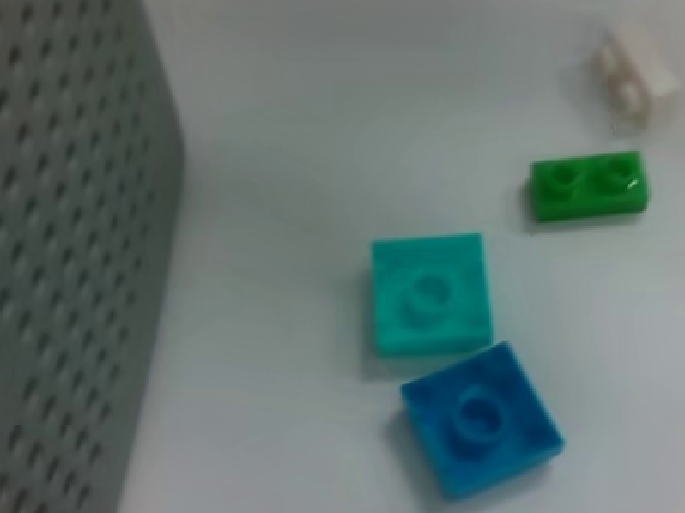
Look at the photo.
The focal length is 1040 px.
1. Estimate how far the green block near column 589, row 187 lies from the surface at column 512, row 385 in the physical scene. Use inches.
Roughly 2.6 inches.
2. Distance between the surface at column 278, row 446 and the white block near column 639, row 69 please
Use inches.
Roughly 6.2 inches.
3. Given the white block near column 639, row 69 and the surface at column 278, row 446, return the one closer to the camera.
The surface at column 278, row 446.
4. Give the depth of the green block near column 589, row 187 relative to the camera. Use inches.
Roughly 11.9 inches.
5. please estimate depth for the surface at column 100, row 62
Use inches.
Roughly 9.4 inches.
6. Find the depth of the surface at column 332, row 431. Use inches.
Roughly 11.0 inches.
